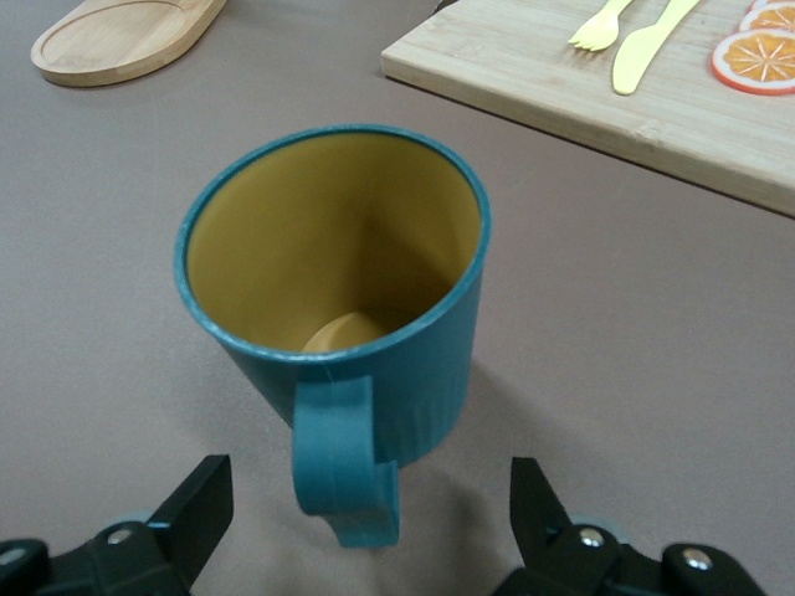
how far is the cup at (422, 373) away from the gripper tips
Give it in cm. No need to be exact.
7
